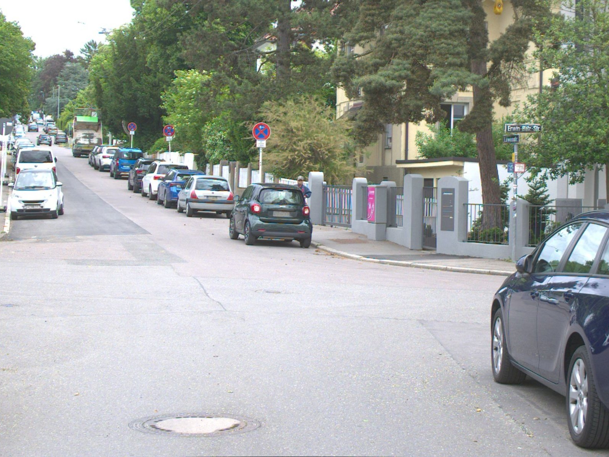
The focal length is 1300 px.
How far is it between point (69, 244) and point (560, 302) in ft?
72.6

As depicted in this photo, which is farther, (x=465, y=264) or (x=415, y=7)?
(x=415, y=7)

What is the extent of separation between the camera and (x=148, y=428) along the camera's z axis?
8.54 metres

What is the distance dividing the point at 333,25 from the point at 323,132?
3.98m

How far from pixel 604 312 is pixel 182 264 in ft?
54.9

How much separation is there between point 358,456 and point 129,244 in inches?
902

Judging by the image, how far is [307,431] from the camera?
8488 millimetres

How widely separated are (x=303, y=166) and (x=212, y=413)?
129 ft

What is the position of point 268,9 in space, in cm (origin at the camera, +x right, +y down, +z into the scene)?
(-139, -833, 4991)

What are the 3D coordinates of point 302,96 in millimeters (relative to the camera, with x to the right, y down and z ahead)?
(-69, -4932, 49293)

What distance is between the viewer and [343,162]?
48.3 m

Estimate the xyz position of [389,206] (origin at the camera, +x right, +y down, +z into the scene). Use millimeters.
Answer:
(2181, -562, 33649)

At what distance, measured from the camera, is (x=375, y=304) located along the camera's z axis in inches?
702

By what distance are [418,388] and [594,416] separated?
256 centimetres

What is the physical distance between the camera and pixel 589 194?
3398 centimetres

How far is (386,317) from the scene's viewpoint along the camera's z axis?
1601 cm

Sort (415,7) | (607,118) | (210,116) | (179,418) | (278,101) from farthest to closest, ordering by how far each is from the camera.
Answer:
(210,116)
(278,101)
(415,7)
(607,118)
(179,418)

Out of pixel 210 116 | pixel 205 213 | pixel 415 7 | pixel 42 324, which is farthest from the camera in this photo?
pixel 210 116

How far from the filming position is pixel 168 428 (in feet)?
28.3

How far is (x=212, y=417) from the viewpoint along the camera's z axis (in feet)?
29.4

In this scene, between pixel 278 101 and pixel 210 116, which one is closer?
pixel 278 101

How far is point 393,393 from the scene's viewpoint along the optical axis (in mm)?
10293
